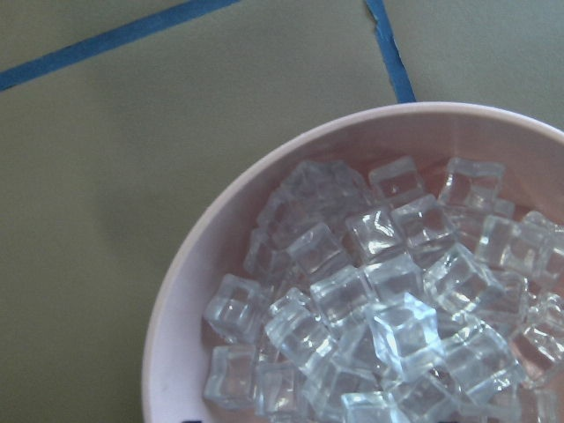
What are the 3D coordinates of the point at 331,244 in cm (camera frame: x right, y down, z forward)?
(2.2, 1.6, 18.6)

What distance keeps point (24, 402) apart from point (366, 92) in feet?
0.91

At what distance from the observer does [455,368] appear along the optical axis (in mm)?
166

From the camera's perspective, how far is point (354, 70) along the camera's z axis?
23.4 centimetres

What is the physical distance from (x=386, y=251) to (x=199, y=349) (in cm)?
9.6

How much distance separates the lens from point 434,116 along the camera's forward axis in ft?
0.46

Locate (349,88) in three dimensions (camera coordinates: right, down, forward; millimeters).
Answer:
(38, -70, 234)

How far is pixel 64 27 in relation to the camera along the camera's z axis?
0.23m

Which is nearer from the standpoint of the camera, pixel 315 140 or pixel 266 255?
pixel 315 140

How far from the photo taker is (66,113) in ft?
0.77

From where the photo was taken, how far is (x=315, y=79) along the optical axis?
23.4 centimetres

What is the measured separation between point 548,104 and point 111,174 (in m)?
0.26

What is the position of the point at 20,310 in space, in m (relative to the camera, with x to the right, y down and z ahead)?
(-0.157, 0.060, 0.242)

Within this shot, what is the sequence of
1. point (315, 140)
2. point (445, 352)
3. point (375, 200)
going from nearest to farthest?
point (315, 140) → point (445, 352) → point (375, 200)

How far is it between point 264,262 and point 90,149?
12.6 cm

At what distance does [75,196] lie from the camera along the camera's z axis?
238 millimetres

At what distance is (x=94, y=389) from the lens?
24.5 cm

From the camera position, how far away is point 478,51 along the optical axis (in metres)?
0.23

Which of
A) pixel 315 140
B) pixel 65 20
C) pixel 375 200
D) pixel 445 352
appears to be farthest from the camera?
pixel 65 20

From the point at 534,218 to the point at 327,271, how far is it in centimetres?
9.6

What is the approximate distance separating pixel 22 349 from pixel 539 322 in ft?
0.93
